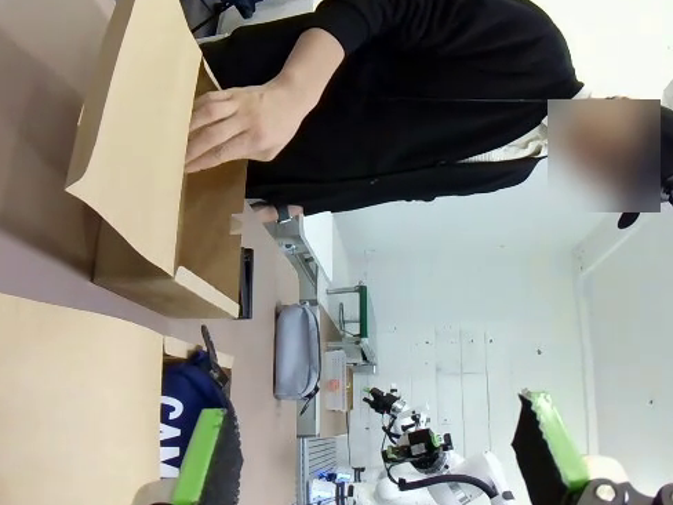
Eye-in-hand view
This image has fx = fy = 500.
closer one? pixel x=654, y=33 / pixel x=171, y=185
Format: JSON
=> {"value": "pixel x=171, y=185"}
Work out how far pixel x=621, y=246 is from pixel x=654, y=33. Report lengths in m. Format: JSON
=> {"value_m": 1.527}
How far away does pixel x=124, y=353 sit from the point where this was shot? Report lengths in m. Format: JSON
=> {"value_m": 0.335}
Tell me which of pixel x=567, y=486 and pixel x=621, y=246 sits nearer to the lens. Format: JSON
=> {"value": "pixel x=567, y=486"}
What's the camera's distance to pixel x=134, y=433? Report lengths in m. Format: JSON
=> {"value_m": 0.330}
